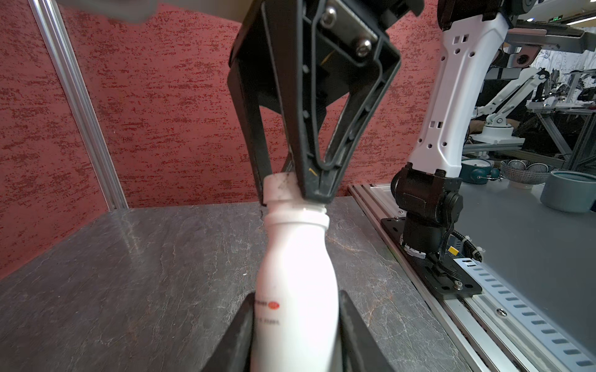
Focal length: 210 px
Give me the depth of the smooth grey bench at 531,258. Give it in cm.
37.1
From where the camera sits, does the spot at pixel 513,323 lie nearer than the spot at pixel 426,33? True or false?
True
Next, the distance between the spot at pixel 234,179 and the smooth grey bench at 531,258. Give it in cm.
68.9
